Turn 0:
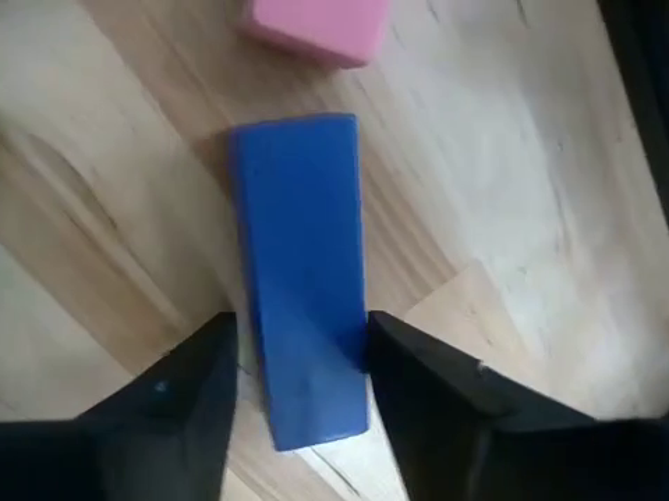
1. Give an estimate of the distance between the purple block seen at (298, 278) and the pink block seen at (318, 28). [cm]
Around 5.1 centimetres.
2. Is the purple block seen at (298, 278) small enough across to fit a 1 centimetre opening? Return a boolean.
false
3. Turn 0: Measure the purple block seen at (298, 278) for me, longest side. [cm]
About 7.3 centimetres.
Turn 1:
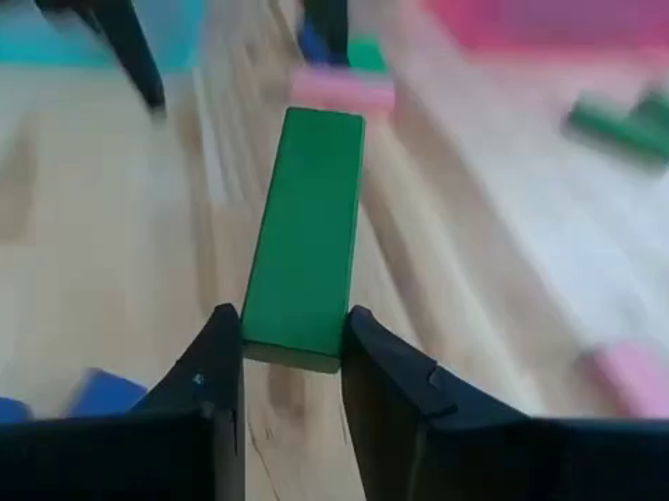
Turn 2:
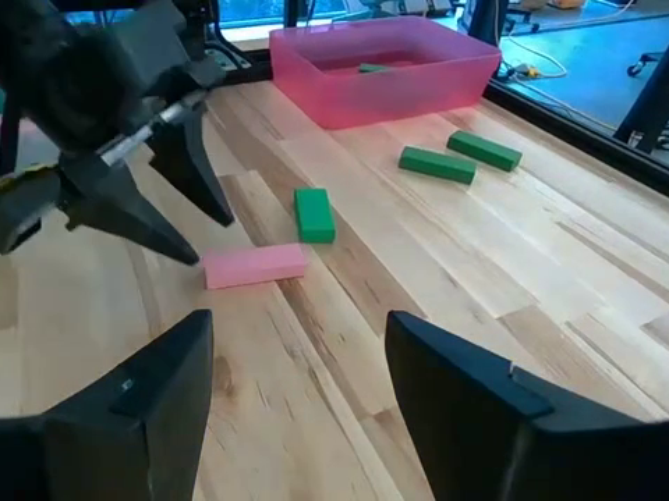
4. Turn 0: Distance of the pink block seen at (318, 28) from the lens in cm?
The camera is 9.0 centimetres from the pink block seen at (318, 28).
